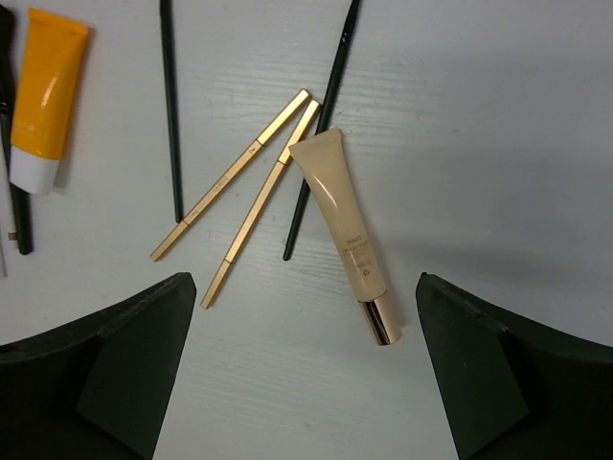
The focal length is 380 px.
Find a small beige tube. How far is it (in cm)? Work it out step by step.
Location: (318, 155)
Edges: (313, 137), (398, 340)
Apparent size = sqrt((398 - 313)^2 + (340 - 137)^2) = 220 px
True size ≈ 12.5 cm
Distance = focal length * true size / apparent size = 380 * 12.5 / 220 = 21.6 cm
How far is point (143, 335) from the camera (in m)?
0.104
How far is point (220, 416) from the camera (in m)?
0.277
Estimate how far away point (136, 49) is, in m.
0.235
